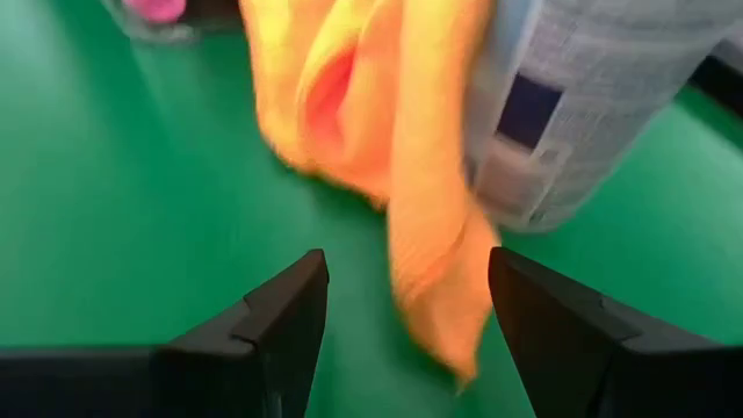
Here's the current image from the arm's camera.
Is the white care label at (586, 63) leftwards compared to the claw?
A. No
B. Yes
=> A
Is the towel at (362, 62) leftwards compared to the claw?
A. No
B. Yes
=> B
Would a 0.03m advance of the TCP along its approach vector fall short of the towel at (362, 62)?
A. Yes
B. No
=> A
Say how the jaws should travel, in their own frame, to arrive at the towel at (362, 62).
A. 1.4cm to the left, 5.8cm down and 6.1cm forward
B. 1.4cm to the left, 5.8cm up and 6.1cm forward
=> B
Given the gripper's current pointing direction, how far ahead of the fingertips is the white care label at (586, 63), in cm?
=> 1.1cm
